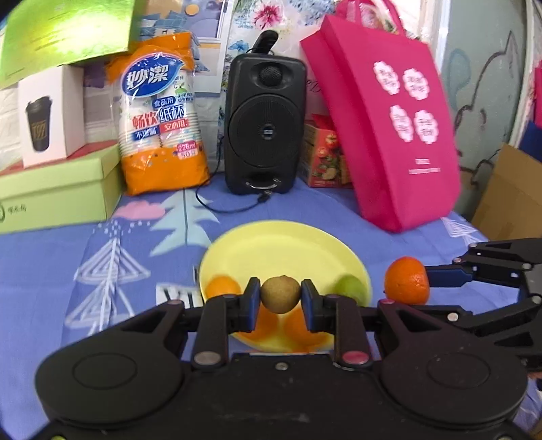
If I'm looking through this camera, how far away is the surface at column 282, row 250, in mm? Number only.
315
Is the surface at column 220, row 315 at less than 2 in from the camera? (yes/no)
No.
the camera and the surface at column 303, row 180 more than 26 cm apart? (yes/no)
Yes.
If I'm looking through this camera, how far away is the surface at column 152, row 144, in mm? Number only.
340
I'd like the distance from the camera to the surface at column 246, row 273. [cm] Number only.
27.2
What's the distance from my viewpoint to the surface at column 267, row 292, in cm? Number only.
13.9
